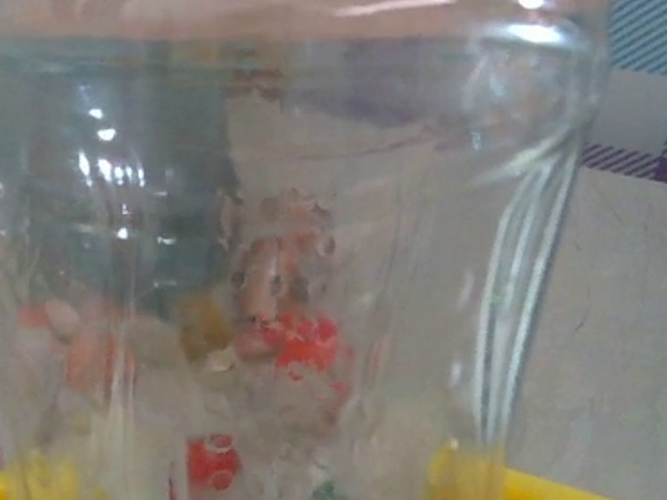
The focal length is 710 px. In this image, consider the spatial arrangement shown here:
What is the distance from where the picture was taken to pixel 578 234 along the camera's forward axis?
0.656m

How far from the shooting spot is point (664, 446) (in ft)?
1.588

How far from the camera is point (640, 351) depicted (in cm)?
54.9

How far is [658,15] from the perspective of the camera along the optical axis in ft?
2.318

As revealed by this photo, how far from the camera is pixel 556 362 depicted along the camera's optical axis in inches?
21.16

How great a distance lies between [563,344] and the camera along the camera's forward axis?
0.552 metres

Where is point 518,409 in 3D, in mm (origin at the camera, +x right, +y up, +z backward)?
(123, -107, -498)

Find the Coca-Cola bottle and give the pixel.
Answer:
[250, 245]

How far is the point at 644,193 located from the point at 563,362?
0.251 metres

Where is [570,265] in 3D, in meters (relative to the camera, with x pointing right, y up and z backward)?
(0.197, -0.012, -0.622)

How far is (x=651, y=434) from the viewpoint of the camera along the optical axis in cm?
49.1

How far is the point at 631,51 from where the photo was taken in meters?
0.735
